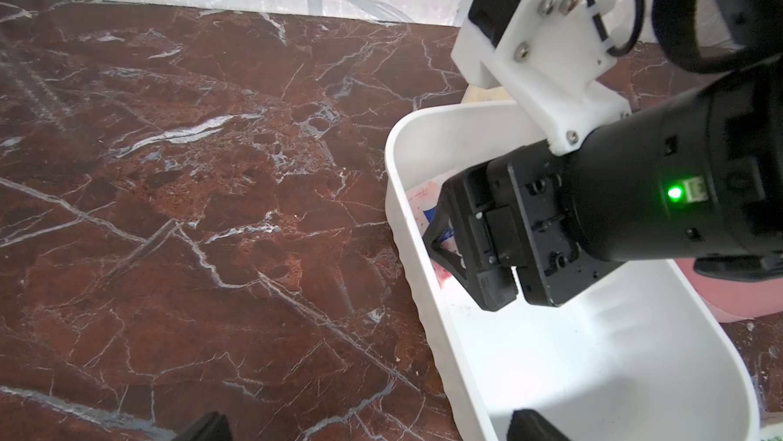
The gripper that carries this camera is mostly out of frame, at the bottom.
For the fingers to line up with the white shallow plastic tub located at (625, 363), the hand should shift 0.19 m to the right.
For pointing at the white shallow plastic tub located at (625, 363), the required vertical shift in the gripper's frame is down.
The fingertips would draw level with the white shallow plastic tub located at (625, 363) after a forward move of 0.10 m.
